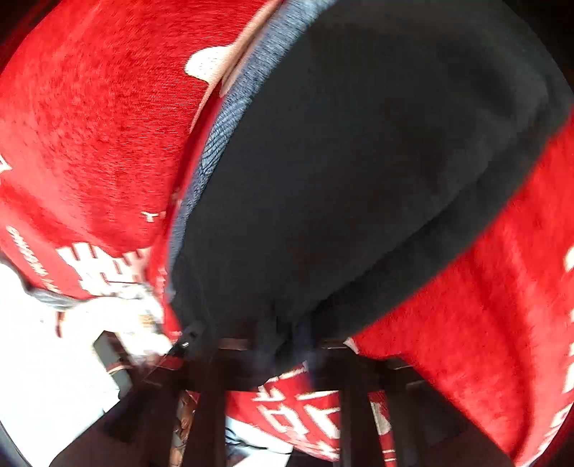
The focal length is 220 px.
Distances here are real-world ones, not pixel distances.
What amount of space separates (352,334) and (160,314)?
0.65 m

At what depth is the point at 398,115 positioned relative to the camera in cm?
8.6

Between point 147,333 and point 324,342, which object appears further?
point 147,333

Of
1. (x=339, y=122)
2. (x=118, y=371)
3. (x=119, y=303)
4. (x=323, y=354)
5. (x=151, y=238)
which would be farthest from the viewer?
(x=119, y=303)

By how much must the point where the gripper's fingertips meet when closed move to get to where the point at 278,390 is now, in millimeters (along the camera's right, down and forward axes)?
(-4, 115, 63)

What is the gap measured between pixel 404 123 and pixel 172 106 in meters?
0.21

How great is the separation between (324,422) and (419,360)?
0.415 ft

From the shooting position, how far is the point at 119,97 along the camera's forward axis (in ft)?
0.44

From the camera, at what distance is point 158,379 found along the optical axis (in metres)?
0.06

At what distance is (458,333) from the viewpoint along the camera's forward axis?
7.6 centimetres

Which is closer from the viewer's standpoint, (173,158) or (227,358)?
(227,358)

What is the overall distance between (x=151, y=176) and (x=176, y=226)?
80 millimetres

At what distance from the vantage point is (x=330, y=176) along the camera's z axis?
0.397ft

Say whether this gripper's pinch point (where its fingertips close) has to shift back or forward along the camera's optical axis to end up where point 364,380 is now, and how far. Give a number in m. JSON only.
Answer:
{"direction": "back", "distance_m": 0.062}

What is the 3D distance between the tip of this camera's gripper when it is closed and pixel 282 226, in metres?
0.05

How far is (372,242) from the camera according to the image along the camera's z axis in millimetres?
114

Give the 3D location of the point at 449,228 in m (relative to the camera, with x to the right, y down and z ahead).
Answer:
(0.082, -0.008, 0.084)

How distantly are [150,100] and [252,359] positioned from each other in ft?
0.78

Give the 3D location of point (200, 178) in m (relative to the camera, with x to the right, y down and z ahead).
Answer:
(-0.075, -0.061, 0.189)

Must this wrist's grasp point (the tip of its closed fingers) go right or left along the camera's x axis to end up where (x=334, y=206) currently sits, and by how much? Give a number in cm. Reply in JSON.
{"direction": "right", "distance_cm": 3.0}

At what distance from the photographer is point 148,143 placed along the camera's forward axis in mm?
201

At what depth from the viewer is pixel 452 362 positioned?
0.08 meters

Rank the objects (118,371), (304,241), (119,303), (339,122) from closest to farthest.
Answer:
1. (339,122)
2. (304,241)
3. (118,371)
4. (119,303)

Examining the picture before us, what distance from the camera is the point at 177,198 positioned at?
1.098 feet

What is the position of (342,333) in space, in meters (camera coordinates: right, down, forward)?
(0.037, 0.054, 0.122)

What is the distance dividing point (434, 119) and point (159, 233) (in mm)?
476

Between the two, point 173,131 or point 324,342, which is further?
point 173,131
